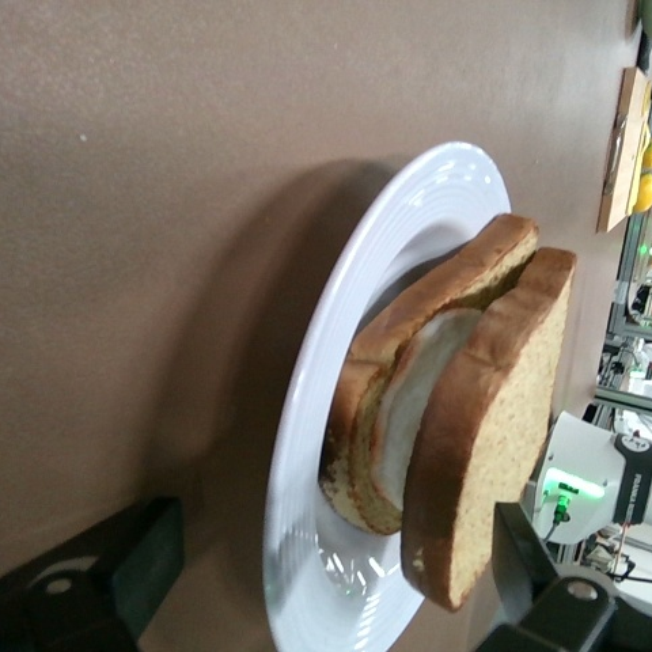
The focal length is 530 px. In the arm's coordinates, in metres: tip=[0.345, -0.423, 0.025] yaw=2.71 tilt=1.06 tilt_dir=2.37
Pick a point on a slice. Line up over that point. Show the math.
Slice: at (484, 424)
Spot straight below the gripper: (251, 493)
Error right in the image ≈ 0.030 m
Error up in the image ≈ 0.034 m
Image right, in the arm's axes = (cos(yaw), sin(yaw)) = (cos(2.71), sin(2.71)) = (-0.908, 0.418)
Image up, in the arm's axes = (-sin(yaw), cos(yaw)) = (-0.418, -0.908)
Move = error right × image right + error up × image up = 0.030 × (-0.908, 0.418) + 0.034 × (-0.418, -0.908) = (-0.041, -0.018) m
Target = tip + move = (0.345, -0.423) + (-0.041, -0.018) = (0.304, -0.441) m
Distance to move = √((-0.041)² + (-0.018)²) = 0.045 m
Lined up already (within 0.02 m)? 0.045 ≥ 0.02, so no
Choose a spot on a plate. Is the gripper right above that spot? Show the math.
Plate: at (338, 594)
Spot straight below the gripper: (251, 493)
Error right in the image ≈ 0.014 m
Error up in the image ≈ -0.047 m
Image right, in the arm's axes = (cos(yaw), sin(yaw)) = (cos(2.71), sin(2.71)) = (-0.908, 0.418)
Image up, in the arm's axes = (-sin(yaw), cos(yaw)) = (-0.418, -0.908)
Move = error right × image right + error up × image up = 0.014 × (-0.908, 0.418) + (-0.047) × (-0.418, -0.908) = (0.007, 0.049) m
Target = tip + move = (0.345, -0.423) + (0.007, 0.049) = (0.352, -0.374) m
Distance to move = √(0.007² + 0.049²) = 0.049 m
Lined up (within 0.02 m)? 0.049 ≥ 0.02, so no
